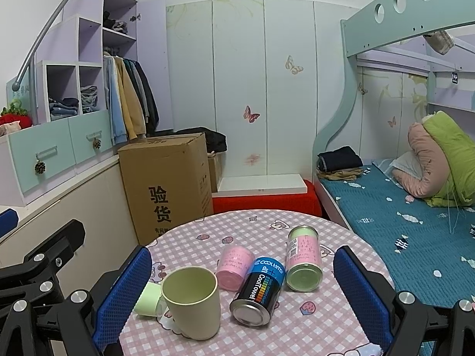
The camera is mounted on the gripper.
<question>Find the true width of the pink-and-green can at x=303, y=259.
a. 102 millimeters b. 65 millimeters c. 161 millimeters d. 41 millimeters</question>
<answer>b</answer>
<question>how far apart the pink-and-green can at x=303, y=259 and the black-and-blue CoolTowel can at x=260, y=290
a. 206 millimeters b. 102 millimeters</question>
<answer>b</answer>
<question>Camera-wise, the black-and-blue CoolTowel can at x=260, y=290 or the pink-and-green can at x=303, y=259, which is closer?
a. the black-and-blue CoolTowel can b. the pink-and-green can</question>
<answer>a</answer>
